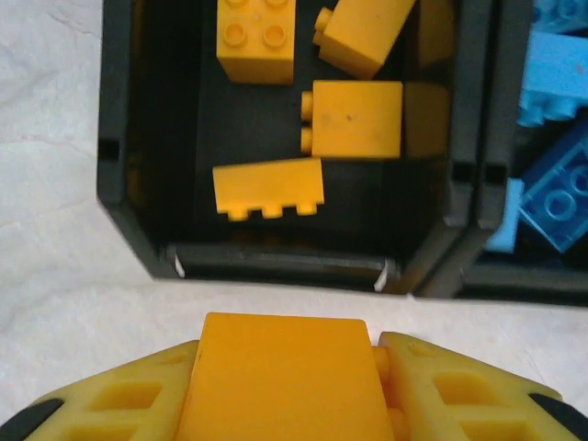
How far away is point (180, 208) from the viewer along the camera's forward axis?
6.71 inches

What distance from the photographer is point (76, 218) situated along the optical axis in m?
0.196

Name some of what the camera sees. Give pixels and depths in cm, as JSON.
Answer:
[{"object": "yellow-orange brick", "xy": [280, 377], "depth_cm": 6.8}]

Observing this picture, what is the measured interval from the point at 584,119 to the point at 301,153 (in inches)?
5.39

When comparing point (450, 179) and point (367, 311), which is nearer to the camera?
point (450, 179)

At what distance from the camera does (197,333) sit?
203mm

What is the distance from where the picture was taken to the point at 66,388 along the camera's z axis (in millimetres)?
64

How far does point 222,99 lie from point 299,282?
101 mm

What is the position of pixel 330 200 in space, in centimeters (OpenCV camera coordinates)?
(2.2, -1.1, 19.1)

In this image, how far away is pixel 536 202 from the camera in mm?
170

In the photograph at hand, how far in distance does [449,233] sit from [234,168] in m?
0.091

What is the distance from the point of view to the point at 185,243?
0.155 meters

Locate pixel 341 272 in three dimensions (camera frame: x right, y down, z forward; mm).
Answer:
(23, 22, 157)

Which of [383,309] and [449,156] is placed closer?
[449,156]

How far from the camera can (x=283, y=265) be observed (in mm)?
155

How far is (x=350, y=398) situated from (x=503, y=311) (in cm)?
17.5

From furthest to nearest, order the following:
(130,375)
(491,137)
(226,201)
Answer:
(226,201), (491,137), (130,375)

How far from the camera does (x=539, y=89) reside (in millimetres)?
122
